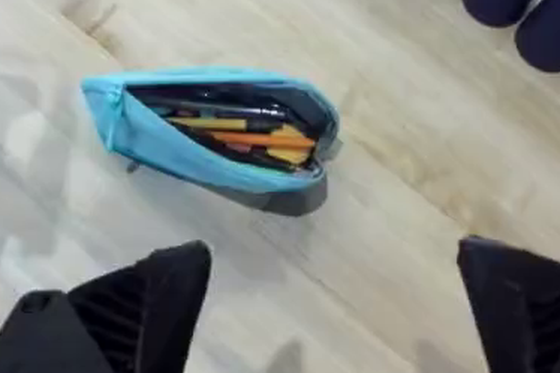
Give me a length estimate for the bag at (137, 101).
1. 313 millimetres
2. 153 millimetres
3. 107 millimetres
4. 219 millimetres
Answer:
4
how wide would u say the bag at (137, 101) is
1. 103 millimetres
2. 188 millimetres
Answer:
1
